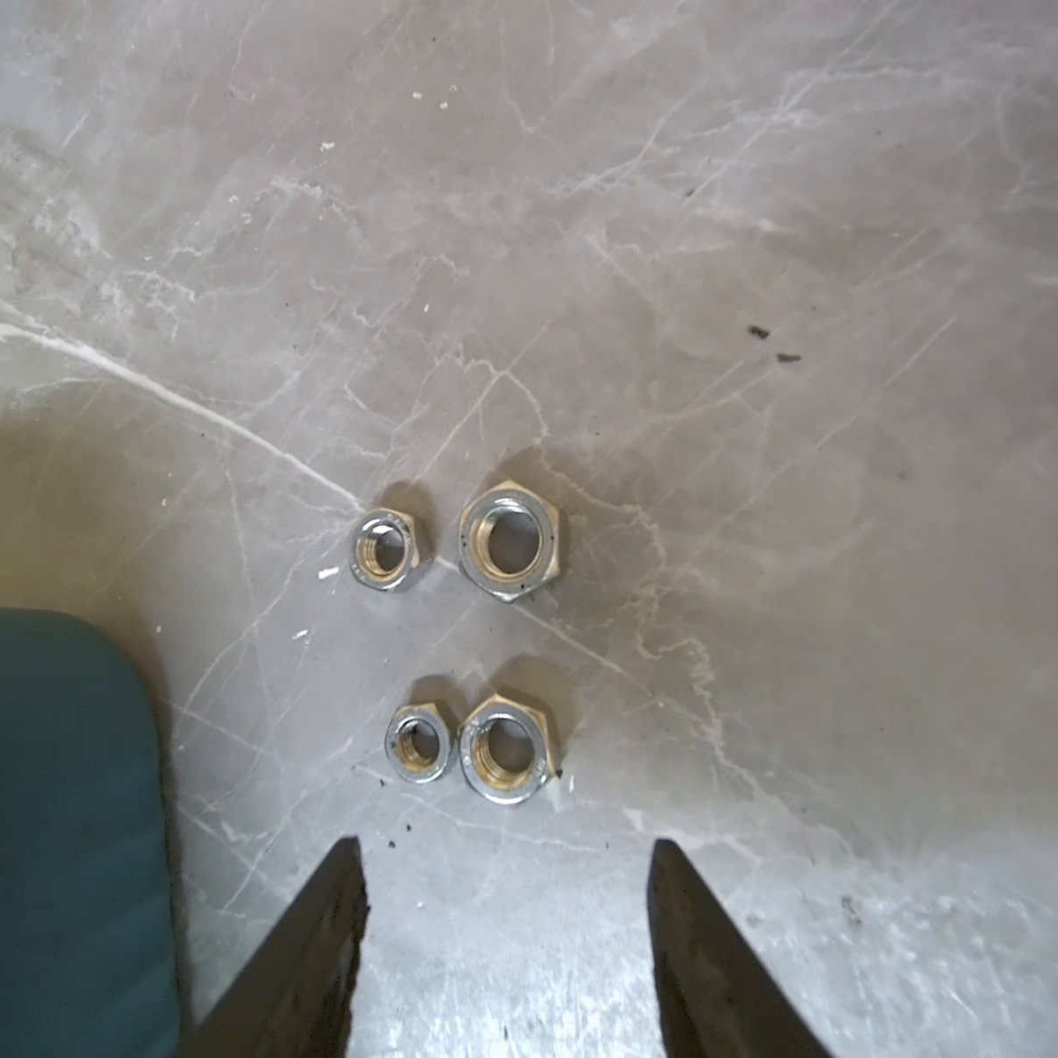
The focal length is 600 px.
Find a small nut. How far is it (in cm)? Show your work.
Position in the image: (385, 545)
Edges: (350, 541), (425, 560)
Size in the image = √((425 - 350)² + (560 - 541)²) = 77 px
Physical size ≈ 2.1 cm
Distance = focal length × physical size / size in the image = 600 × 2.1 / 77 = 16.4 cm
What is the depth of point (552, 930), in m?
0.14
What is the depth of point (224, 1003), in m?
0.06
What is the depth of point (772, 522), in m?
0.13
